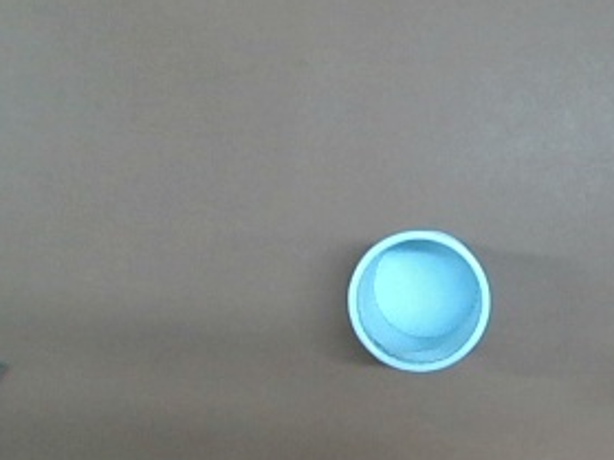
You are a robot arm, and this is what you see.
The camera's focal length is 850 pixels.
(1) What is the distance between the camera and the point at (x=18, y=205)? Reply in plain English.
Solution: Seen from the camera, the point at (x=18, y=205) lies at a depth of 681 millimetres.
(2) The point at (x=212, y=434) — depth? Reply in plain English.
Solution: The point at (x=212, y=434) has a depth from the camera of 660 millimetres.
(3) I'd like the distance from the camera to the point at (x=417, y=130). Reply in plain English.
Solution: The point at (x=417, y=130) appears at a camera distance of 628 millimetres.
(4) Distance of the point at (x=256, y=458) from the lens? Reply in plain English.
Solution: The point at (x=256, y=458) is at a depth of 655 millimetres.
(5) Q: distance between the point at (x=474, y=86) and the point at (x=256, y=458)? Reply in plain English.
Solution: The segment joining the point at (x=474, y=86) and the point at (x=256, y=458) has a length of 324 millimetres.
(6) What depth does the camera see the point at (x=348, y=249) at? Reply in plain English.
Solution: The distance between the camera and the point at (x=348, y=249) comes out to 638 millimetres.
